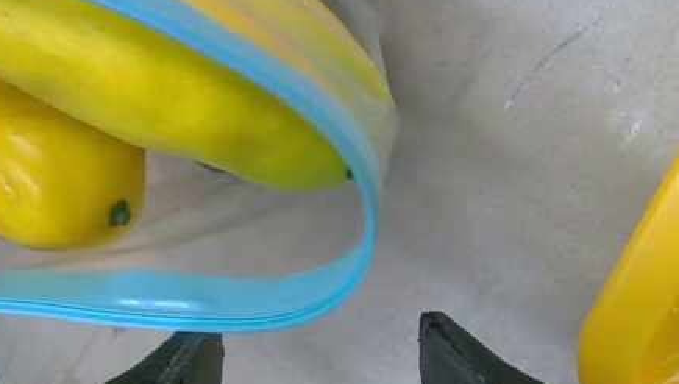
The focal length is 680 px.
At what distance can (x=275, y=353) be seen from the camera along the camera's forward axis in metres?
0.25

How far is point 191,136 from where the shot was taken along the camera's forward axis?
11.1 cm

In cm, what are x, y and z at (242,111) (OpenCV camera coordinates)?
(-1.6, -1.3, 11.1)

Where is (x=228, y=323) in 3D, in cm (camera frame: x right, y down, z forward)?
(-2.3, 2.8, 14.0)

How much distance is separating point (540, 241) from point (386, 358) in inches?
2.56

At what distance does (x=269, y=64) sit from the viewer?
0.341ft

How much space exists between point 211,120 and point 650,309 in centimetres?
8.3

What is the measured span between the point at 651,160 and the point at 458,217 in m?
0.06

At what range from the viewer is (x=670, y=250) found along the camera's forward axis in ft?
0.39

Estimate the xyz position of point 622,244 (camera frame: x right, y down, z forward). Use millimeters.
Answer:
(75, 14, 181)

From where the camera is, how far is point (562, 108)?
7.56 inches

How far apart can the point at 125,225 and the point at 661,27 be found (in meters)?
0.15

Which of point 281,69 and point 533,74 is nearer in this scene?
point 281,69

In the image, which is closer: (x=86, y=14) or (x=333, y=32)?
(x=86, y=14)

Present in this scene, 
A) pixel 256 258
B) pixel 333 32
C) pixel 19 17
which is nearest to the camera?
pixel 19 17

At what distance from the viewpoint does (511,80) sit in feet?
0.66

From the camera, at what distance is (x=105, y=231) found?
16.1cm

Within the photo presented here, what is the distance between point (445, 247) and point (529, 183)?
0.108ft

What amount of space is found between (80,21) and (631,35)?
14.2 centimetres

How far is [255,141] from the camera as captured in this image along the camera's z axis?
0.12 metres

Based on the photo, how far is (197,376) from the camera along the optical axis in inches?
4.55

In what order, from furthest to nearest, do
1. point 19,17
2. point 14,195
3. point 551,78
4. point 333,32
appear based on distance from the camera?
point 551,78, point 14,195, point 333,32, point 19,17
